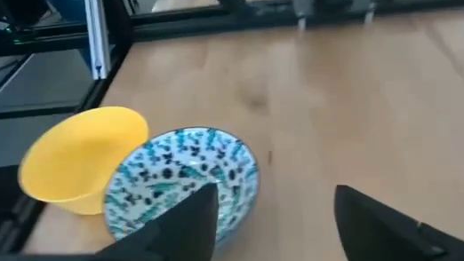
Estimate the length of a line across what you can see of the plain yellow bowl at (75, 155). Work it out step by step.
Real size: about 11.0 cm
Edges: (51, 202), (111, 106)
Size in the image = sqrt((111 - 51)^2 + (202 - 106)^2) = 113 px
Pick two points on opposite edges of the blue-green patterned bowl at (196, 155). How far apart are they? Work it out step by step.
Real size: about 11.8 cm
Edges: (110, 179), (257, 190)
Size in the image = sqrt((257 - 110)^2 + (190 - 179)^2) = 147 px
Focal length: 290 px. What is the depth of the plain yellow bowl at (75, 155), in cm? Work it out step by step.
Distance from the camera = focal length * real size / size in the image = 290 * 11.0 / 113 = 28.2 cm
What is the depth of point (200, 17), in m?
0.527
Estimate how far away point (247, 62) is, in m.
0.446
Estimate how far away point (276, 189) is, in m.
0.273
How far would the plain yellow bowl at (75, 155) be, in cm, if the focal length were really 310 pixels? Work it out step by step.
Distance from the camera = focal length * real size / size in the image = 310 * 11.0 / 113 = 30.2 cm
